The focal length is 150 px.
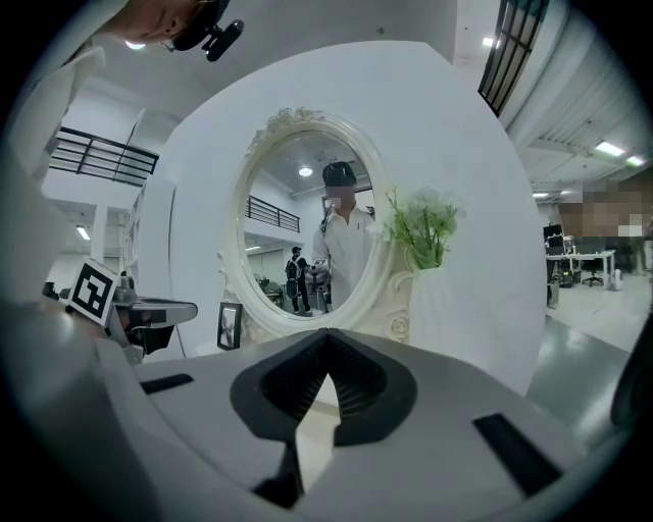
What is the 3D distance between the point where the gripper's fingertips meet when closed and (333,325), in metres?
0.247

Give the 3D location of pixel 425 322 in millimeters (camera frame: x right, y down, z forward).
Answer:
(148, 101, 201)

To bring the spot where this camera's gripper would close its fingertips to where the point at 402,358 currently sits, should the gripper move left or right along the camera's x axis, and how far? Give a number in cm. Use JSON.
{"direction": "right", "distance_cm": 4.4}

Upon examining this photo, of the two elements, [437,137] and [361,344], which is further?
[437,137]

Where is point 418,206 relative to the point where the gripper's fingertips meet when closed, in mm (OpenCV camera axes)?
(124, -119, 73)

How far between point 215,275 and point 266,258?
31.1 centimetres

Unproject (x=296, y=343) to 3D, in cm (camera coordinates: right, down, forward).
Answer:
(-2.0, 5.3, 8.5)

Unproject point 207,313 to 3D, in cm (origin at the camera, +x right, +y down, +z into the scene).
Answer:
(-59.0, 27.7, 61.1)

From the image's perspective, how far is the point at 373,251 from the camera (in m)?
0.305

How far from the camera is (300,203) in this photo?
43.0cm

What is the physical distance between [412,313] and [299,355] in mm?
221

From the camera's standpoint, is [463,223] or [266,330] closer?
[463,223]

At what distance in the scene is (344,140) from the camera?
1.153ft

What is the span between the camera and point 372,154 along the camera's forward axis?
31.0 centimetres

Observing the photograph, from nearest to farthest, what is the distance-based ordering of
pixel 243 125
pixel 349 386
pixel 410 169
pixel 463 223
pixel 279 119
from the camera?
pixel 349 386 → pixel 463 223 → pixel 410 169 → pixel 279 119 → pixel 243 125

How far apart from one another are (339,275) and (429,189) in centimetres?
26.9

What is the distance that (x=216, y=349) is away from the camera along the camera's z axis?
0.398 meters

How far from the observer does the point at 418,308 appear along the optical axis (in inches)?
8.34

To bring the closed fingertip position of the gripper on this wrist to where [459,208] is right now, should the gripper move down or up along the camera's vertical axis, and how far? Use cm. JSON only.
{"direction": "up", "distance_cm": 12.3}

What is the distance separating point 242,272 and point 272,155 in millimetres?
419

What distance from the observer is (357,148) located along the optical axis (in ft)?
1.080

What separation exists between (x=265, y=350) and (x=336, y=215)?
0.353 meters

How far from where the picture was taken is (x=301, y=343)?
85mm

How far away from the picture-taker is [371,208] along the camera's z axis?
34.2 cm

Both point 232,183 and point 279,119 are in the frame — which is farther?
point 232,183

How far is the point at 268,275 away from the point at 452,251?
1.599ft

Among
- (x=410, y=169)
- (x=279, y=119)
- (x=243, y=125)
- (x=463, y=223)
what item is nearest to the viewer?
(x=463, y=223)
